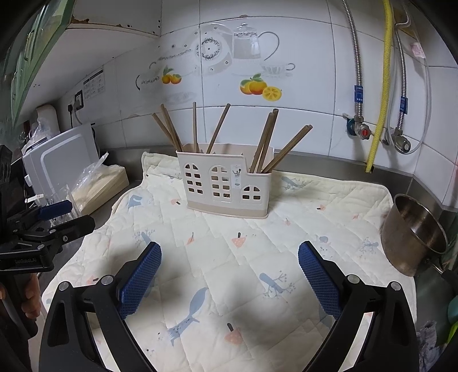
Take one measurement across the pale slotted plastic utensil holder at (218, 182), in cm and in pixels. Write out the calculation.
Real size ≈ 15.5 cm
Edge pixels: (220, 214), (225, 143)
Apparent size = sqrt((225 - 220)^2 + (214 - 143)^2) = 71 px
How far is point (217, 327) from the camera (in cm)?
18.3
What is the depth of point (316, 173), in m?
0.40
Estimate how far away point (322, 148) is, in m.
0.39
